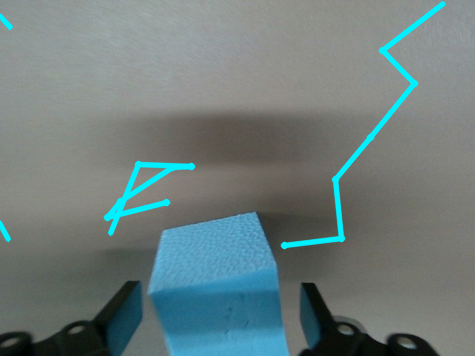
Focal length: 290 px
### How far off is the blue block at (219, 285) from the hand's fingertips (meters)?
0.041m.

